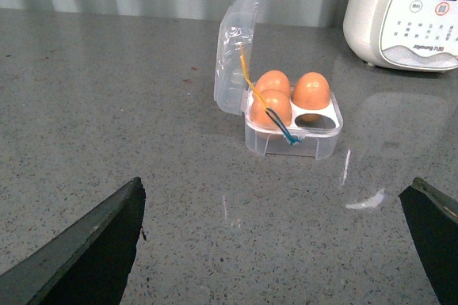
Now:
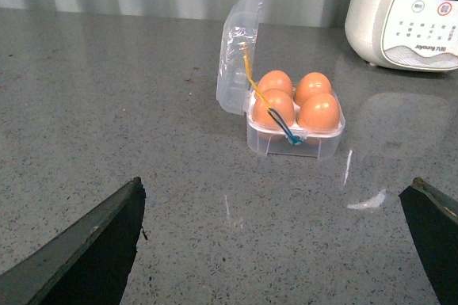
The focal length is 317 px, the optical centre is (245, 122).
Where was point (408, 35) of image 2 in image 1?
[406, 35]
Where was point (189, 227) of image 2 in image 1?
[187, 228]
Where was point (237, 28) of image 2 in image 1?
[233, 29]
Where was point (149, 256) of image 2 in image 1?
[147, 257]
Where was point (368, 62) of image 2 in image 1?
[366, 62]
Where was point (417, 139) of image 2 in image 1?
[415, 138]
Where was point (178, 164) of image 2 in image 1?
[176, 164]
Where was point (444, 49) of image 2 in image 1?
[441, 49]
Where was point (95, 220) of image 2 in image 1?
on the gripper
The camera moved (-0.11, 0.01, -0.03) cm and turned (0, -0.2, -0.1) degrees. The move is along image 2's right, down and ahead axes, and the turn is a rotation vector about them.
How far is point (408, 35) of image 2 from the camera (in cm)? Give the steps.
Match in image 1: (406, 35)
Lens distortion: small
With the camera's turn undone = (406, 35) rotated by (0, 0.2, 0.1) degrees = (408, 35)
Disparity in x = 408 - 408 = 0 px, too small to triangulate
Depth ~ 46.9 cm
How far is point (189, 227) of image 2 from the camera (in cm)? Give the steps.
Match in image 1: (187, 228)
Lens distortion: small
With the camera's turn undone = (187, 228) rotated by (0, 0.2, 0.1) degrees = (188, 228)
Disparity in x = 188 - 189 = -1 px, too small to triangulate
Depth ~ 24.5 cm
